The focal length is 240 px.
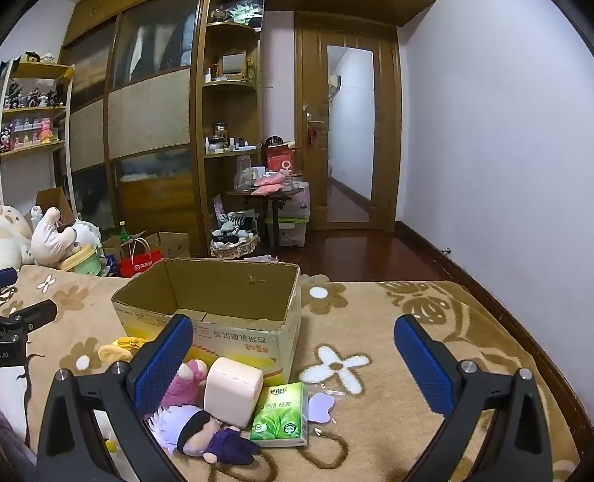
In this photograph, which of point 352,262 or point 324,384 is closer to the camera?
point 324,384

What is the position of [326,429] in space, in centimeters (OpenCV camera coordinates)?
(3.4, 20.7, 20.1)

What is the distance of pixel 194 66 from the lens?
1.00 m

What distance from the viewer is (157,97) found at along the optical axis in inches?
41.53

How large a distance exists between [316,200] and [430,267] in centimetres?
106.0

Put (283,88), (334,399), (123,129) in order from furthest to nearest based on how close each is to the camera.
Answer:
1. (283,88)
2. (123,129)
3. (334,399)

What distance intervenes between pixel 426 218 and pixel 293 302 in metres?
1.71

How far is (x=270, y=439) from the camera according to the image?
170 millimetres

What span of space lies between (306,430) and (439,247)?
165.0 centimetres

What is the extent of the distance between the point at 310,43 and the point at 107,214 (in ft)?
6.93

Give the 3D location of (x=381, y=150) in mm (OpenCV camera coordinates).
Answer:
(724, -779, 1845)

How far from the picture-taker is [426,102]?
1.40 metres

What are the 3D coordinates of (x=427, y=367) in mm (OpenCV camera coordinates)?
(47, 45, 67)

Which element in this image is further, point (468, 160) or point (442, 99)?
point (442, 99)

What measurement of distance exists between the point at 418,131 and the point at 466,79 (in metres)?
0.70

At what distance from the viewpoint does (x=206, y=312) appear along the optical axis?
39.9 cm

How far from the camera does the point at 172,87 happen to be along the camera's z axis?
1046mm

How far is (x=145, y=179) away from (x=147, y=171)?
0.05m

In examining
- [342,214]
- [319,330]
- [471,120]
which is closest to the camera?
[319,330]

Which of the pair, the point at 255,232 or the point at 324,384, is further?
the point at 255,232

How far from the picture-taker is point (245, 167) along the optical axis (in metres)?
1.27

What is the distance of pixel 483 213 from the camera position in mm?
1017

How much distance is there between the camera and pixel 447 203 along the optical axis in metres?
1.37
